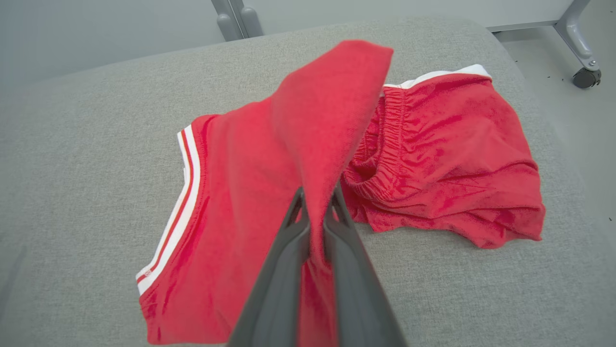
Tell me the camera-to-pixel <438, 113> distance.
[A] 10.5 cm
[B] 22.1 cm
B
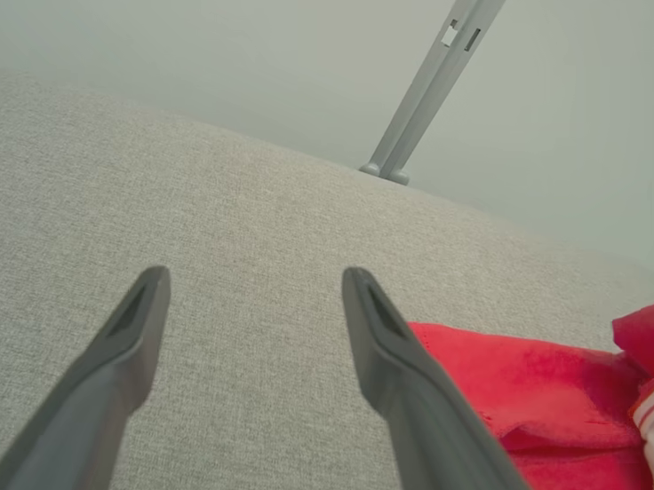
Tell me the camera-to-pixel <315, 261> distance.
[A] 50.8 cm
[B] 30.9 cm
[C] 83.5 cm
B
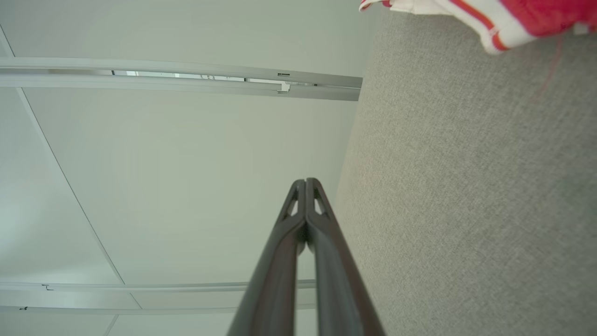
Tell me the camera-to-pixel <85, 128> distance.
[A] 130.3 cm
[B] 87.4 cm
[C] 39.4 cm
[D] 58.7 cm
D
